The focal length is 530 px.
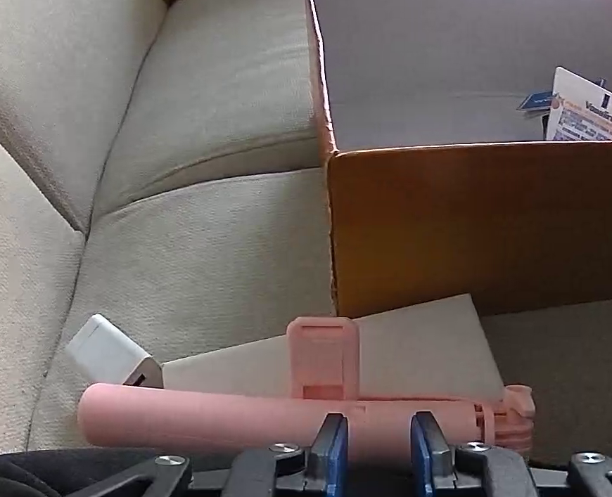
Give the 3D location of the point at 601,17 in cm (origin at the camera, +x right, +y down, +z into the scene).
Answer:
(21.6, -18.5, 32.8)

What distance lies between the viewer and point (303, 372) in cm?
19.4

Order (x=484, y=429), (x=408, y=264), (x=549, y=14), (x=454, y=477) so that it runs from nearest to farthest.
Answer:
1. (x=454, y=477)
2. (x=484, y=429)
3. (x=408, y=264)
4. (x=549, y=14)

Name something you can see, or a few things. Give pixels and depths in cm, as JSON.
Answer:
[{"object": "orange box", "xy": [576, 224], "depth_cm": 21.3}, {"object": "small white charger", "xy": [110, 355], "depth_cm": 24.5}, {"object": "pink selfie stick", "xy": [254, 415], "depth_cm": 17.9}, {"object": "Vaseline card", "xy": [597, 117], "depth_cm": 22.1}, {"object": "flat white box", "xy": [400, 351], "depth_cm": 22.4}]

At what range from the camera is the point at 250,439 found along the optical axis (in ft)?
0.577

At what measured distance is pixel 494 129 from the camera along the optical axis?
363 millimetres

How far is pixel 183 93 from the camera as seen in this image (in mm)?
481

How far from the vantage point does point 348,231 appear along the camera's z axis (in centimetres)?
21.4

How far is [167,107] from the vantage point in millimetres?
475

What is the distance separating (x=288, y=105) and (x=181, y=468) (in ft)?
1.172

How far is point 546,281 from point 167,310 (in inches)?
8.51

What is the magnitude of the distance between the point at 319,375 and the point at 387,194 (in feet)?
0.243

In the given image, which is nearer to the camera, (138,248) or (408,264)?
(408,264)

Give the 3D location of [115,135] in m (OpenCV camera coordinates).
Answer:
(-0.194, -0.116, 0.498)

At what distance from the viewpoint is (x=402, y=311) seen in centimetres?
23.9

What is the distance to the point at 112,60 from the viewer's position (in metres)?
0.530

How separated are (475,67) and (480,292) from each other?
0.648 ft

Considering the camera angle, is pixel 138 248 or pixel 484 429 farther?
pixel 138 248
